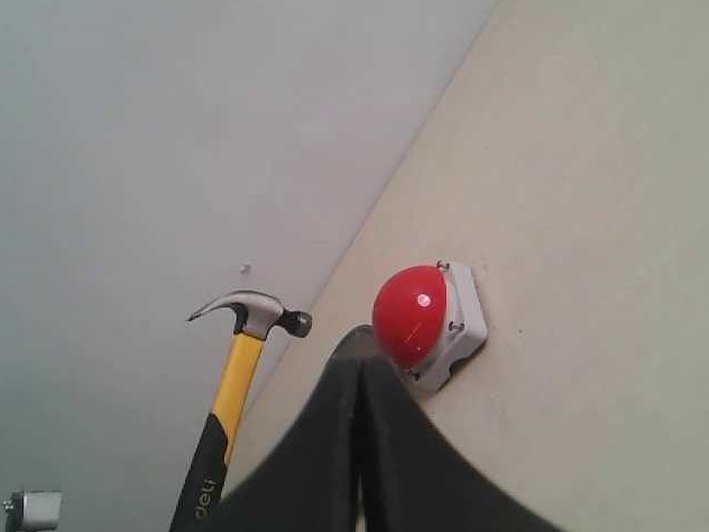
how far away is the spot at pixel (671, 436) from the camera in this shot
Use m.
0.289

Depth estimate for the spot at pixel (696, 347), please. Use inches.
11.5

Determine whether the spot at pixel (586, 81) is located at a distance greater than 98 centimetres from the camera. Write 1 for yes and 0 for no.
0

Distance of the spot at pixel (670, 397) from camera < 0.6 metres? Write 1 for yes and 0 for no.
1

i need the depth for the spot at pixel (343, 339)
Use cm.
68.4

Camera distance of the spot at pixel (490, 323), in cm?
45.1

